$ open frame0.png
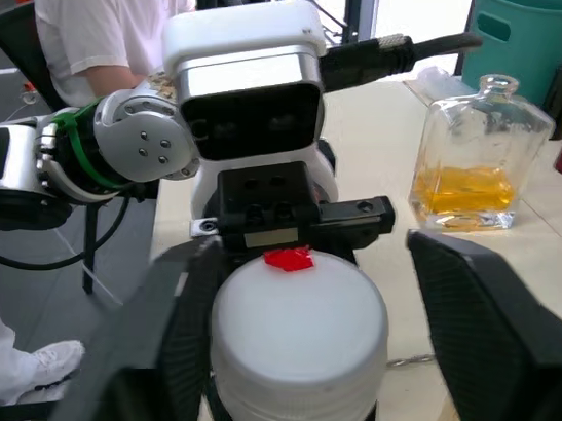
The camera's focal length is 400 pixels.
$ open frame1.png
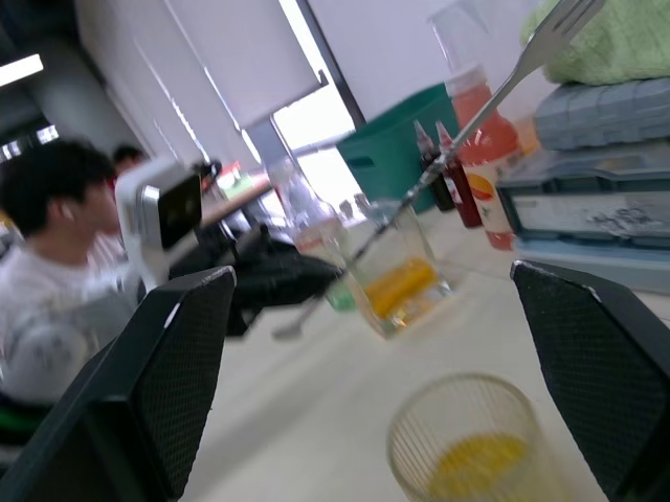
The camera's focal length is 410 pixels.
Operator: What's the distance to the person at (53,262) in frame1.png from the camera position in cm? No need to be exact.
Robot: Maybe 95 centimeters.
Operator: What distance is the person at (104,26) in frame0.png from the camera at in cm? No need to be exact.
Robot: Its depth is about 82 centimeters.
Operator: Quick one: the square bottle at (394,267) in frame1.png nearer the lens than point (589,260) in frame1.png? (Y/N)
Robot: N
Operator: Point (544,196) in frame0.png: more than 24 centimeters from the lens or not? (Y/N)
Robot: Y
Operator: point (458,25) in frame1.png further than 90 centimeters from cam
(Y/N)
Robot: N
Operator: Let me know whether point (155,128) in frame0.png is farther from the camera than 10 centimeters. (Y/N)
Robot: Y
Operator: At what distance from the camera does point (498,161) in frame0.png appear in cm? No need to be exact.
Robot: Around 35 centimeters.
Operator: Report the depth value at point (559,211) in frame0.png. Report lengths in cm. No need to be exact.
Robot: Approximately 42 centimeters.
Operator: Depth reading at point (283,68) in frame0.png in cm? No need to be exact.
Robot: That's 10 centimeters.
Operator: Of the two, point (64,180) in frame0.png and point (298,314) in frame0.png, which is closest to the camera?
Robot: Point (298,314) in frame0.png is closer to the camera.
